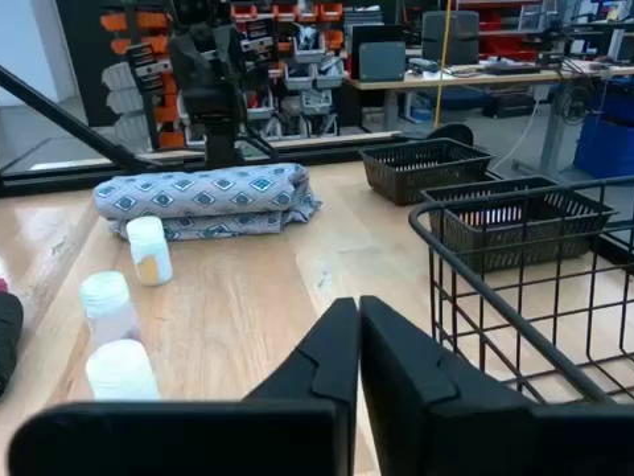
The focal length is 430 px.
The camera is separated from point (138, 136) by 260.8 cm.
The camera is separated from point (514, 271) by 41.6 cm.
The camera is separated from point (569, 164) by 323.6 cm.
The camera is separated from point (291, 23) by 208.4 cm.
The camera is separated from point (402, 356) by 7.2 cm.
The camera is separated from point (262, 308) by 37.4 cm.
